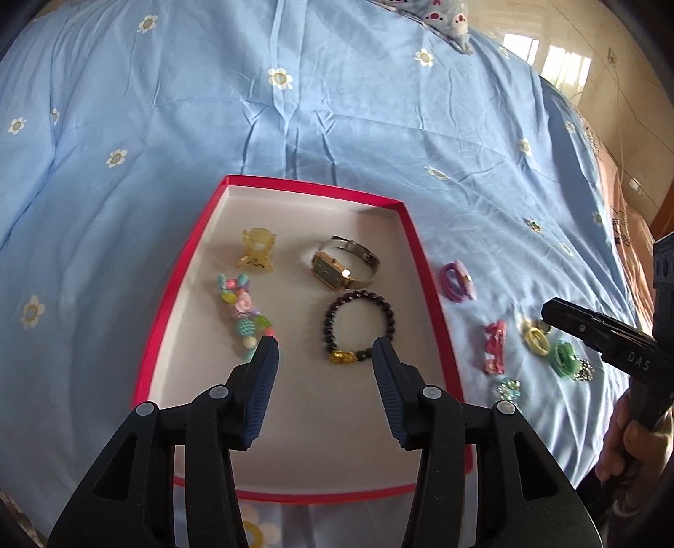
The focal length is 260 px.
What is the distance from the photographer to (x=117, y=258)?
0.703 ft

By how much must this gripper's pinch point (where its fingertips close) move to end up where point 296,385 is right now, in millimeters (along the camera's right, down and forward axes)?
(-19, 40, 37)

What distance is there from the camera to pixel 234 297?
0.609 ft

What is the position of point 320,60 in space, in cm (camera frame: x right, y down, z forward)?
(-0.8, -40.5, 36.0)

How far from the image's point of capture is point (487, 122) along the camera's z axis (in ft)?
1.436

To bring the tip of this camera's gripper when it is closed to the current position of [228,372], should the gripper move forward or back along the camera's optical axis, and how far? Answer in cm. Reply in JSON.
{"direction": "forward", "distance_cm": 3.2}

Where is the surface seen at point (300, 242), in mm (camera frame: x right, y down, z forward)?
(-24, -34, 254)

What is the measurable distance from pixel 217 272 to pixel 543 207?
697mm

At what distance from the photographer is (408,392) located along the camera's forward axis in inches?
3.01

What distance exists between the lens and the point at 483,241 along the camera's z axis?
0.309m

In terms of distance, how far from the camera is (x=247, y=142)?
37.3 centimetres

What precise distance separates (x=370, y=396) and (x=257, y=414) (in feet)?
0.382

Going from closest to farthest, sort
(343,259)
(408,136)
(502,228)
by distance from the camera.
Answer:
1. (343,259)
2. (502,228)
3. (408,136)

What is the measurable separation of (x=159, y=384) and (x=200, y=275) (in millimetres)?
100

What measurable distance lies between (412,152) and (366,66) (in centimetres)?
20.2

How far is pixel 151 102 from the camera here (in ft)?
1.041

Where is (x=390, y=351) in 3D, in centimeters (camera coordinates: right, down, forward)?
(2.6, 3.0, 9.9)

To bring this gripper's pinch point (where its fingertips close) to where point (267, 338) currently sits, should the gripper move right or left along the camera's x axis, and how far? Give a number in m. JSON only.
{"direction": "left", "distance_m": 0.025}

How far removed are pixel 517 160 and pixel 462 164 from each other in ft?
0.678

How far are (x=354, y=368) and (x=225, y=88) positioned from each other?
467 millimetres

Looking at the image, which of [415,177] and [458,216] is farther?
[415,177]

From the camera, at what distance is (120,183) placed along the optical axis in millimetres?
291

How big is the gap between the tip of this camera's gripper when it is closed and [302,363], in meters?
0.058

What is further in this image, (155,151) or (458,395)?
(155,151)

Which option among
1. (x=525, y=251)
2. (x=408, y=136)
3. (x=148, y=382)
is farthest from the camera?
(x=408, y=136)

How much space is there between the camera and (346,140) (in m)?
0.413

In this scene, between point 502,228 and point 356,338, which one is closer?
point 356,338
